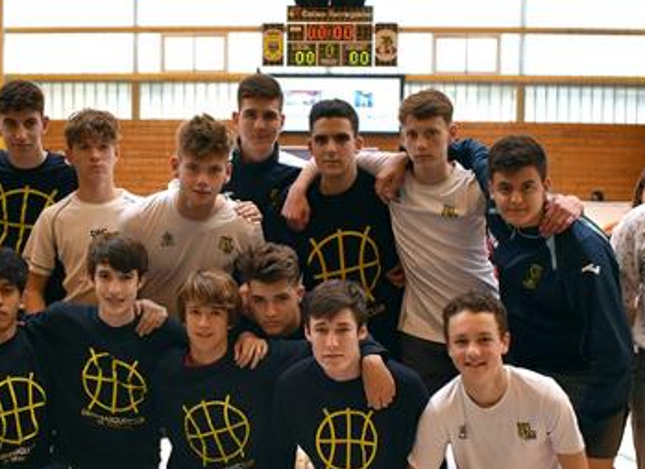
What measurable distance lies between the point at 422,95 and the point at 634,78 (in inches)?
603

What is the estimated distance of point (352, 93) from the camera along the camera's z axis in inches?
642

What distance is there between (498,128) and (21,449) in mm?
15508

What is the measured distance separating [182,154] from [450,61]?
1470 cm

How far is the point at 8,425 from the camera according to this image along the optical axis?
3.46m

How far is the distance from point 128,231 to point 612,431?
7.06ft

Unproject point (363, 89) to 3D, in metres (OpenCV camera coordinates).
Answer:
(0.69, -2.51, 16.35)

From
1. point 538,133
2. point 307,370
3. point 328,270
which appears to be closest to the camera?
point 307,370

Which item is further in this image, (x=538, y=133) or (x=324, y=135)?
(x=538, y=133)

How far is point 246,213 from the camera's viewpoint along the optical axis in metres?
3.96

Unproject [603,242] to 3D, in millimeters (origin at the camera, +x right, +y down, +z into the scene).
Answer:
(1094, 38, 3717)

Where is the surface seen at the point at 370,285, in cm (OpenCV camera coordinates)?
(21, 23, 415)

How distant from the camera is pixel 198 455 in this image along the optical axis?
353 cm

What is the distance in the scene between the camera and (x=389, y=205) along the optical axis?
13.7 ft

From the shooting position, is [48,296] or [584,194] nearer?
[48,296]

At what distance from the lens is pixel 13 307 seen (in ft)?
11.5

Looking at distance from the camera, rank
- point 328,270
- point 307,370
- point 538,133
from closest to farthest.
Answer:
point 307,370
point 328,270
point 538,133

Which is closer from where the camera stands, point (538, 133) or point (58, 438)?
point (58, 438)

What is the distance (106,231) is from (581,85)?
15.7m

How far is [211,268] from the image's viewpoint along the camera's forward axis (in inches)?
154

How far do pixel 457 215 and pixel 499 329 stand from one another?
861 millimetres

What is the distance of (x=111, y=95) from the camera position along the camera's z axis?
18.1 metres

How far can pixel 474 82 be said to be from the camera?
59.1 ft
